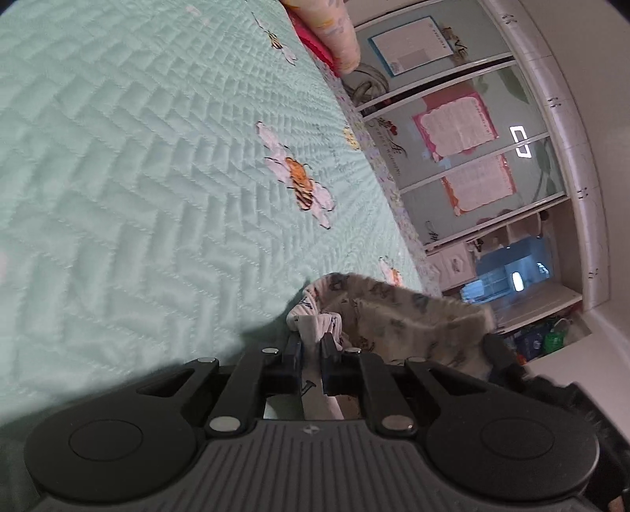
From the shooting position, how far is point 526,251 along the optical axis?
8.795ft

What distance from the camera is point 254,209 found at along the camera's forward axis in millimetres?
223

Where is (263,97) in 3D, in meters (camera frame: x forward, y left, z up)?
(0.329, 0.061, 0.218)

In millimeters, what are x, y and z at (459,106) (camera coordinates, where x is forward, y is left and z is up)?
(1990, -1259, 1368)

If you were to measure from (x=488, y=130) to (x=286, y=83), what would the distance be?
2360 millimetres

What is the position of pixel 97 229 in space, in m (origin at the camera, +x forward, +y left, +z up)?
(0.101, 0.091, 0.016)

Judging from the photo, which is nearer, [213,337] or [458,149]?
[213,337]

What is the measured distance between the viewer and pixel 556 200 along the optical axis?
197.0cm

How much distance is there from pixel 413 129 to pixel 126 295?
2.58 m

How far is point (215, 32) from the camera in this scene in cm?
26.6

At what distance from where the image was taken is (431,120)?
211.7 centimetres

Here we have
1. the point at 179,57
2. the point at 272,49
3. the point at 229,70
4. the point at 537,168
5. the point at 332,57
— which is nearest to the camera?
the point at 179,57

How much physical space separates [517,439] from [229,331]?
144 millimetres

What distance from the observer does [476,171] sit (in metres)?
2.16

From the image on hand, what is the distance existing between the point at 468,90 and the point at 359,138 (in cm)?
174.5

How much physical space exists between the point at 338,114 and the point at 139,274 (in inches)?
31.00

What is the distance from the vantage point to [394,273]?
0.63m

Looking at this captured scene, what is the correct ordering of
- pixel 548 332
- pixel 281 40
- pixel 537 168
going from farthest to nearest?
pixel 548 332, pixel 537 168, pixel 281 40

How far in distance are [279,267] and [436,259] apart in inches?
101.46

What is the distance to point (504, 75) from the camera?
1.73 meters

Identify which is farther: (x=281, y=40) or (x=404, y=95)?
(x=404, y=95)

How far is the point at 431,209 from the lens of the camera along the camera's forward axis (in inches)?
95.10

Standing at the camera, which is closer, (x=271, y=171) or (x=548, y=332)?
(x=271, y=171)
